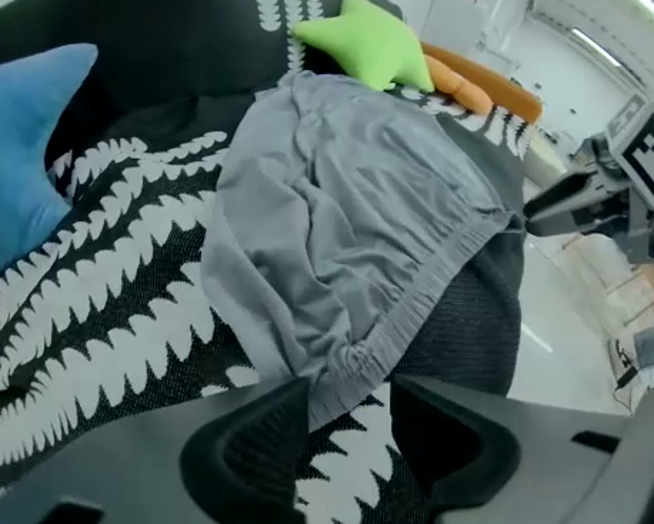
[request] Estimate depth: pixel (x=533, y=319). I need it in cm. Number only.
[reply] 62.3
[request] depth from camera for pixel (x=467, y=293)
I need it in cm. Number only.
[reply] 15.9
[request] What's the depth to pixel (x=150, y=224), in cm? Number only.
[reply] 13.7
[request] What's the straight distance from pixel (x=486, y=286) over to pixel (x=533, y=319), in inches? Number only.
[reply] 32.8
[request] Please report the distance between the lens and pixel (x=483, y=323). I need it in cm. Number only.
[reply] 14.7
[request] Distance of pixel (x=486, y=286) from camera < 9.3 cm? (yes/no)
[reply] no
